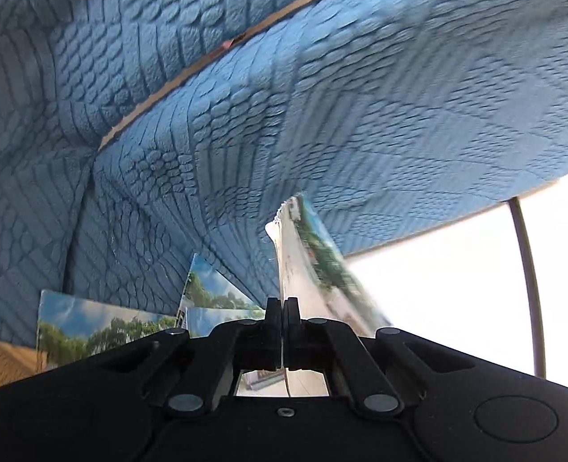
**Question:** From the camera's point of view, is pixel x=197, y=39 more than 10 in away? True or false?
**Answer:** False.

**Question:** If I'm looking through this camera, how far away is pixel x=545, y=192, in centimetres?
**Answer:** 42.6 cm.

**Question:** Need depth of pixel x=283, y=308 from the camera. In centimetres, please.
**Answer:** 13.0 cm.

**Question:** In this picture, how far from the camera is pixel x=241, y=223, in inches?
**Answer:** 12.3 in.

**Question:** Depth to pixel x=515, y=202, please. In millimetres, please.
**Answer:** 451 mm.

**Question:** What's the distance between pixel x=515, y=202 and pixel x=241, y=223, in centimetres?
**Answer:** 44.9 cm.

